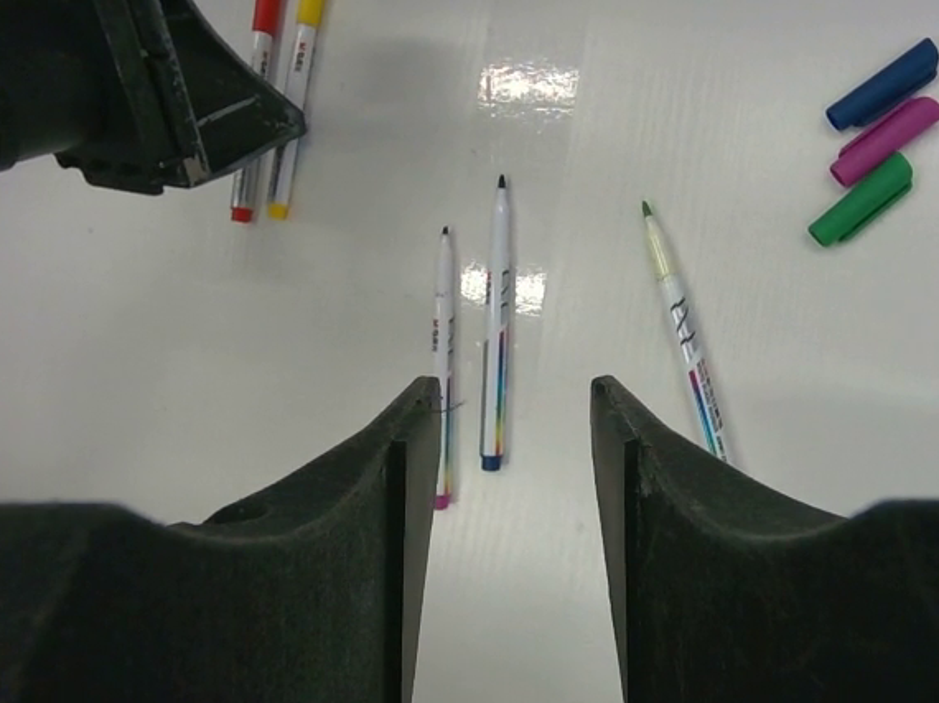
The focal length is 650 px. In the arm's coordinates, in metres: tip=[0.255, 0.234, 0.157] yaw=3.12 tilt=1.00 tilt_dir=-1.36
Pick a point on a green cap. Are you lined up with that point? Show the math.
Green cap: at (888, 181)
Spot straight below the gripper: (629, 377)
Error right in the image ≈ 0.101 m
Error up in the image ≈ 0.073 m
Image right, in the arm's axes = (cos(yaw), sin(yaw)) = (cos(3.12), sin(3.12)) = (-1.000, 0.022)
Image up, in the arm's axes = (-sin(yaw), cos(yaw)) = (-0.022, -1.000)
Move = error right * image right + error up * image up = 0.101 * (-1.000, 0.022) + 0.073 * (-0.022, -1.000) = (-0.103, -0.071) m
Target = tip + move = (0.255, 0.234) + (-0.103, -0.071) = (0.152, 0.163) m
Length of the move = sqrt((-0.103)^2 + (-0.071)^2) = 0.125 m
Lined up (within 0.02 m)? 0.125 >= 0.02, so no
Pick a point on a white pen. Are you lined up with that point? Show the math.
White pen: at (499, 272)
Spot straight below the gripper: (629, 377)
Error right in the image ≈ -0.056 m
Error up in the image ≈ 0.047 m
Image right, in the arm's axes = (cos(yaw), sin(yaw)) = (cos(3.12), sin(3.12)) = (-1.000, 0.022)
Image up, in the arm's axes = (-sin(yaw), cos(yaw)) = (-0.022, -1.000)
Move = error right * image right + error up * image up = -0.056 * (-1.000, 0.022) + 0.047 * (-0.022, -1.000) = (0.055, -0.048) m
Target = tip + move = (0.255, 0.234) + (0.055, -0.048) = (0.310, 0.186) m
Length of the move = sqrt(0.055^2 + (-0.048)^2) = 0.073 m
Lined up (within 0.02 m)? 0.073 >= 0.02, so no
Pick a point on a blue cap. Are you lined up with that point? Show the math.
Blue cap: at (913, 69)
Spot straight below the gripper: (629, 377)
Error right in the image ≈ 0.112 m
Error up in the image ≈ 0.114 m
Image right, in the arm's axes = (cos(yaw), sin(yaw)) = (cos(3.12), sin(3.12)) = (-1.000, 0.022)
Image up, in the arm's axes = (-sin(yaw), cos(yaw)) = (-0.022, -1.000)
Move = error right * image right + error up * image up = 0.112 * (-1.000, 0.022) + 0.114 * (-0.022, -1.000) = (-0.115, -0.112) m
Target = tip + move = (0.255, 0.234) + (-0.115, -0.112) = (0.140, 0.122) m
Length of the move = sqrt((-0.115)^2 + (-0.112)^2) = 0.161 m
Lined up (within 0.02 m)? 0.161 >= 0.02, so no
